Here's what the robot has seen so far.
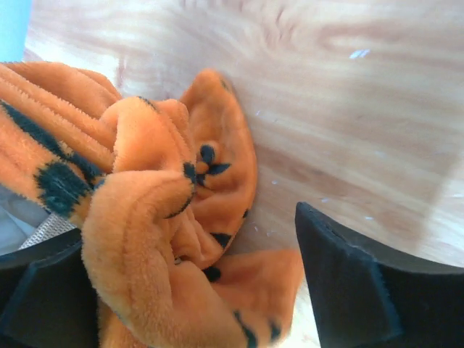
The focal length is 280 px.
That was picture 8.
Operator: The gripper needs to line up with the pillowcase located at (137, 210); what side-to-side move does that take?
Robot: Left 0.021 m
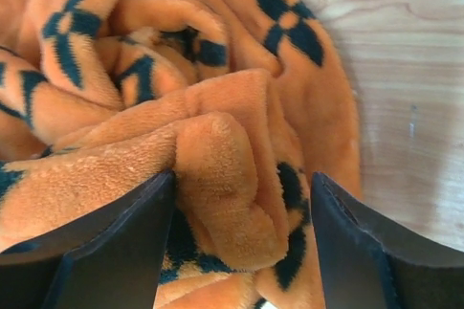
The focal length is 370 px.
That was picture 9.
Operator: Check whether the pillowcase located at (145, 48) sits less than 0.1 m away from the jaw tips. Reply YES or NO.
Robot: YES
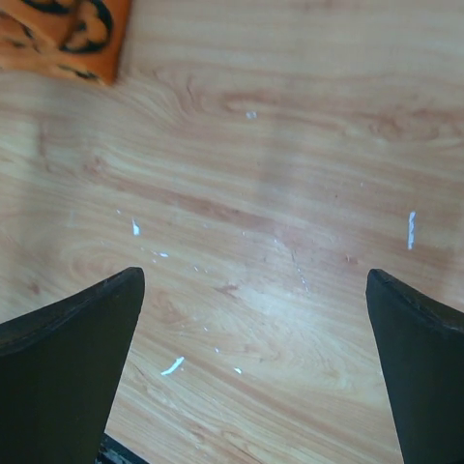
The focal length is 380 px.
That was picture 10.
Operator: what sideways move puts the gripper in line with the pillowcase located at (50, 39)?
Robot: Left 0.180 m
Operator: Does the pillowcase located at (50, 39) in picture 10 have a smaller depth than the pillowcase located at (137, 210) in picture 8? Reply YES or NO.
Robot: NO
